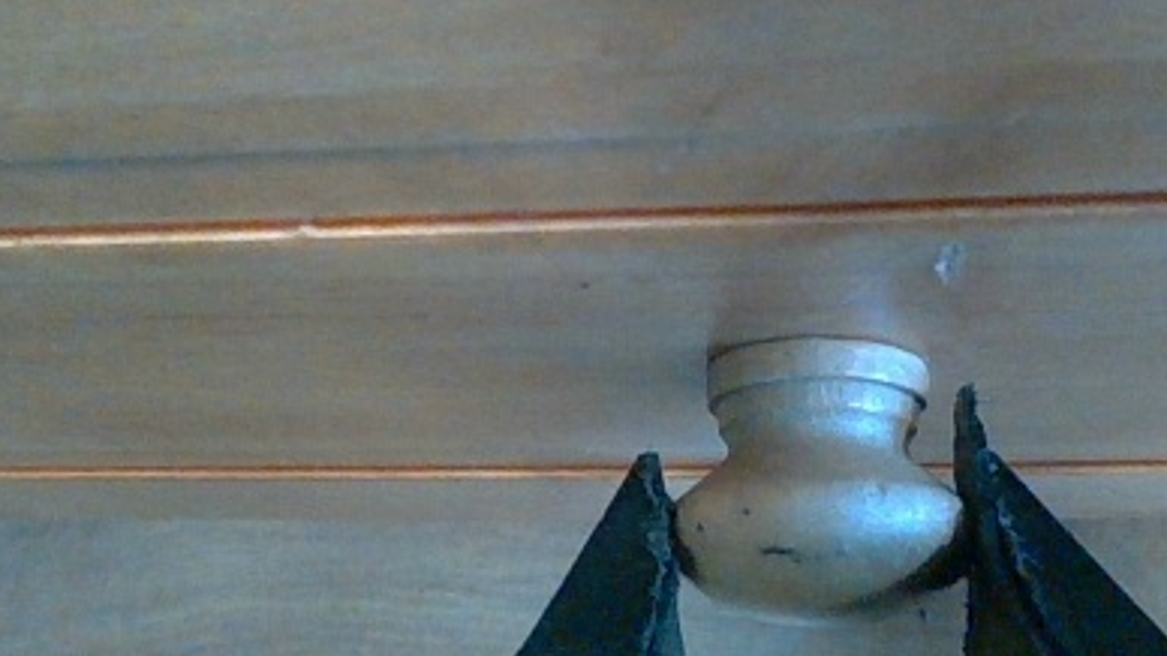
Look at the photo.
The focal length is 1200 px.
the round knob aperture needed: 1.6 centimeters
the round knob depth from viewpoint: 8.5 centimeters
